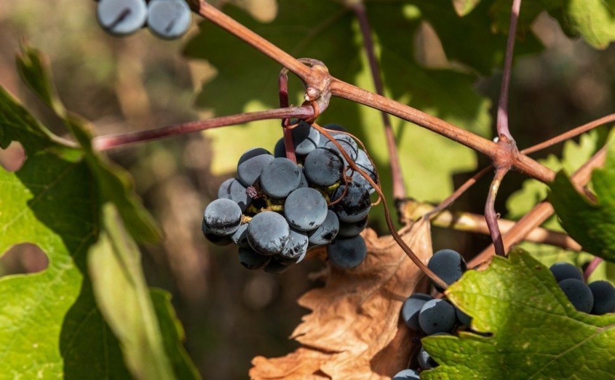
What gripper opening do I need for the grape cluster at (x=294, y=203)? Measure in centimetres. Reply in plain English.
I'd put it at 5.7 cm.
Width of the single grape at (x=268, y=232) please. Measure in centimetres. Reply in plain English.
It's about 1.3 cm across.
